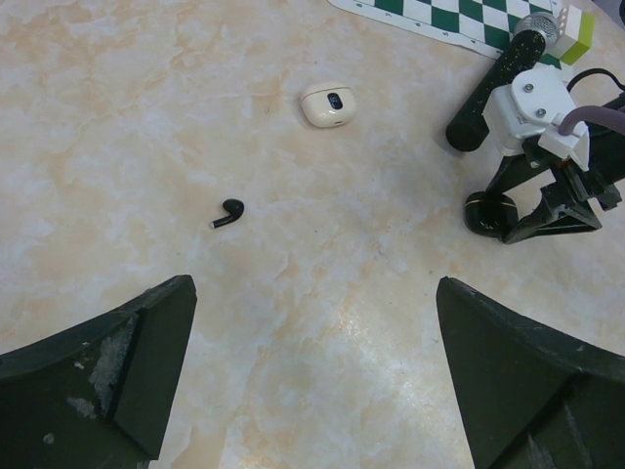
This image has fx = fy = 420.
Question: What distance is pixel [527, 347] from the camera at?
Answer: 8.6 centimetres

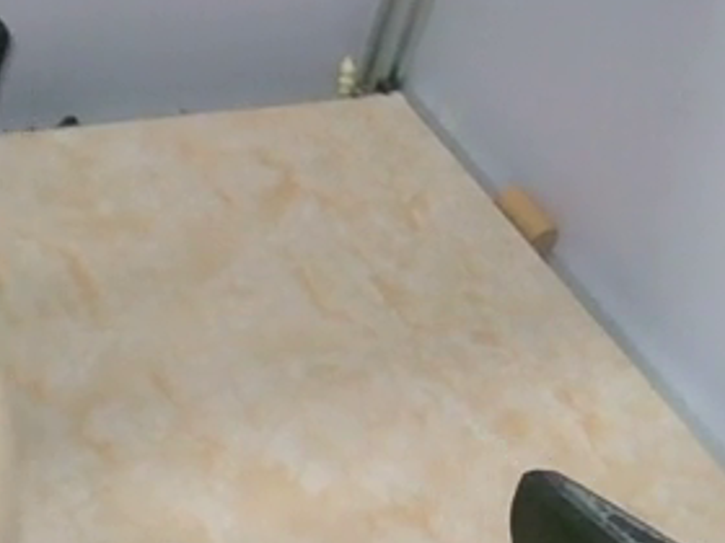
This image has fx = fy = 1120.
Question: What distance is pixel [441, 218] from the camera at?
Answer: 81.9 centimetres

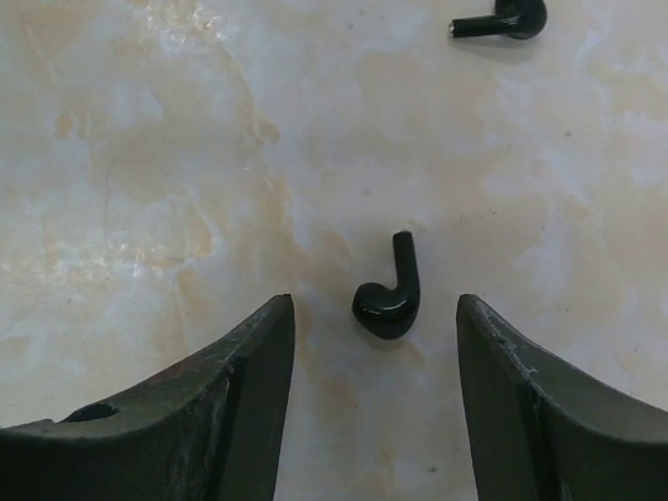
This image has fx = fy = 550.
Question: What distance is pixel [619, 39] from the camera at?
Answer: 18.1 centimetres

